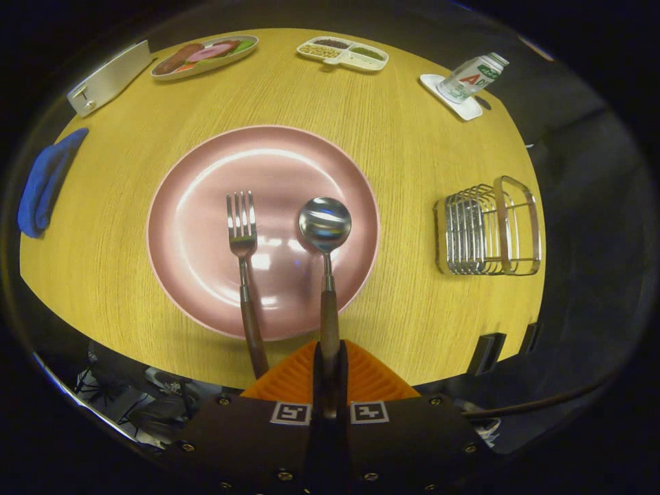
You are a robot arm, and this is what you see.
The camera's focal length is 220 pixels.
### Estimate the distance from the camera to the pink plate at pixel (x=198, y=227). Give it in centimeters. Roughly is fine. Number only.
18

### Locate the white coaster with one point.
(x=465, y=107)

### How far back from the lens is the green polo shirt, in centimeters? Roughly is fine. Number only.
Green polo shirt not found

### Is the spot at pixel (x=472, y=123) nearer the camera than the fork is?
No

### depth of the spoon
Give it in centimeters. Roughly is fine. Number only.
18

